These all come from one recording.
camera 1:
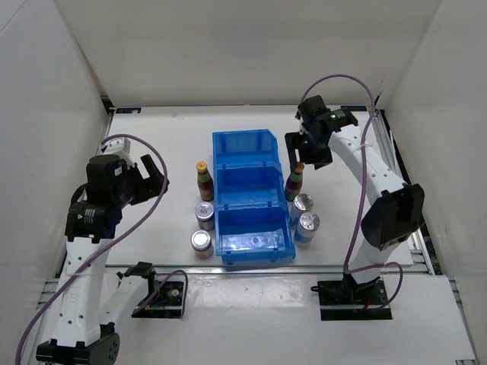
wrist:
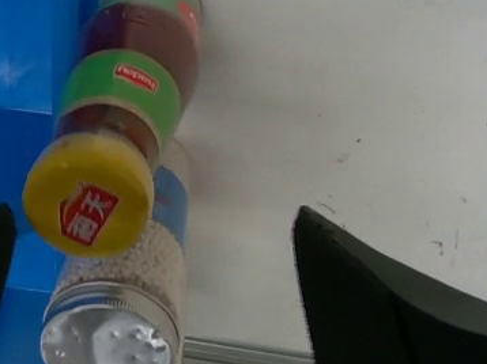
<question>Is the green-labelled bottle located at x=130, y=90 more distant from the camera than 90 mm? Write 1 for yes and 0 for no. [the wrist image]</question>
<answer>1</answer>
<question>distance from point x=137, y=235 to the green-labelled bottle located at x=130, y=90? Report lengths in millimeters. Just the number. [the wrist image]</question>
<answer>43</answer>
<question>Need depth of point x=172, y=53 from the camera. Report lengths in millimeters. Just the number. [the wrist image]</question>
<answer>184</answer>
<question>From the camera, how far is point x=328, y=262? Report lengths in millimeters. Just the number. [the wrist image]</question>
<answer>120</answer>
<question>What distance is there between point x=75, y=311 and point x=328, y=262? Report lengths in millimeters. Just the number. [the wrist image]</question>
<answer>125</answer>
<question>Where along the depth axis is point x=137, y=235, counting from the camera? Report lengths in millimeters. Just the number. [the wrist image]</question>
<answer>136</answer>
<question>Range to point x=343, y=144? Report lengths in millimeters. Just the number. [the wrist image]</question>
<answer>342</answer>
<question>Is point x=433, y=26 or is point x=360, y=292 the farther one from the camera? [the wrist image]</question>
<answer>point x=433, y=26</answer>
